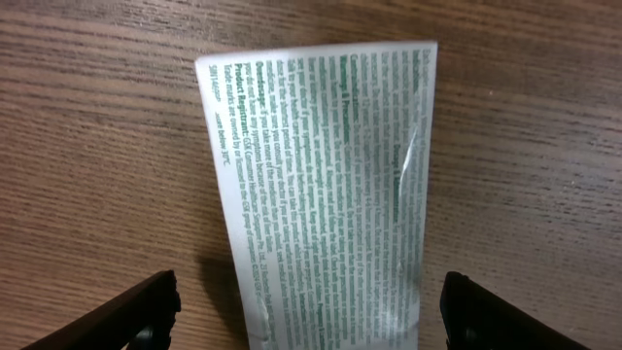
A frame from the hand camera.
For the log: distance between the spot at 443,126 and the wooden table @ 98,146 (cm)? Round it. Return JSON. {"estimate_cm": 11}
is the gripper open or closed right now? the gripper is open, with its two fingers spread apart.
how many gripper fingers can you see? there are two gripper fingers in view.
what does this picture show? a white rectangular item covered in columns of small green print lies on a brown wooden surface, with two dark gripper fingers at the bottom of the view.
